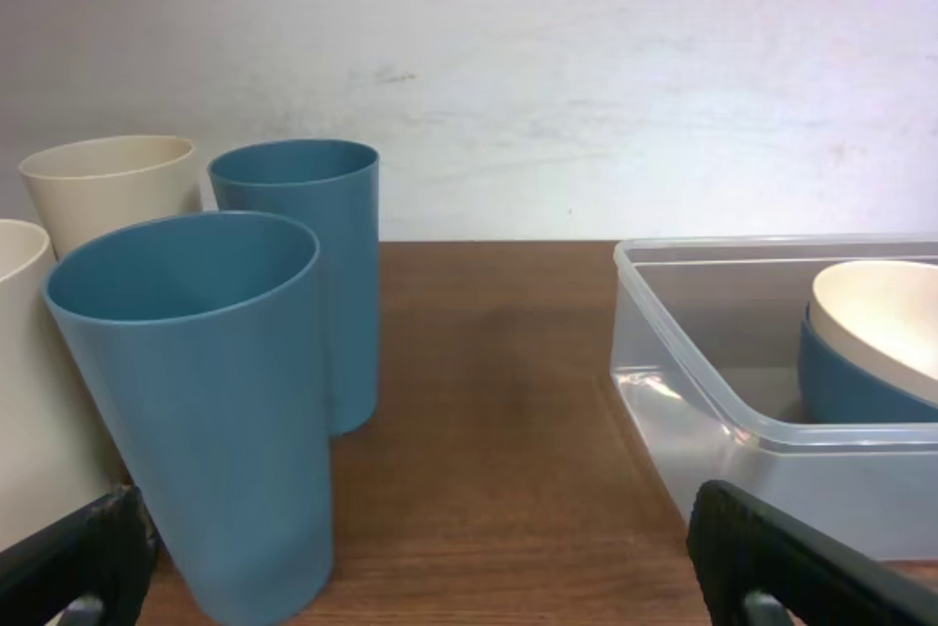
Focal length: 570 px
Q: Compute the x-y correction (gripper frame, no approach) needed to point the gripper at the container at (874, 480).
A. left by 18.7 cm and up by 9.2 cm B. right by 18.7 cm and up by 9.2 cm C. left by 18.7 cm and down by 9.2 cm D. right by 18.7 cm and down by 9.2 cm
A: D. right by 18.7 cm and down by 9.2 cm
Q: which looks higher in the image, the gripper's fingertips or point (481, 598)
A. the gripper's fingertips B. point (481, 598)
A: A. the gripper's fingertips
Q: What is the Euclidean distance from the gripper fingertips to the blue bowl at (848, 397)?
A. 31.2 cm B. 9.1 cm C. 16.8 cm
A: A. 31.2 cm
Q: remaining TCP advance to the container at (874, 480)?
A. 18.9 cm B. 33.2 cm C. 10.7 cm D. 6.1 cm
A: C. 10.7 cm
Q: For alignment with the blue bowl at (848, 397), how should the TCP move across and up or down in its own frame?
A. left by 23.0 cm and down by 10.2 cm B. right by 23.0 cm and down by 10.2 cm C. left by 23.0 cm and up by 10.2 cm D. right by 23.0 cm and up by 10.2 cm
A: B. right by 23.0 cm and down by 10.2 cm
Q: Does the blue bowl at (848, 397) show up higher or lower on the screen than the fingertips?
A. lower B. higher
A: B. higher
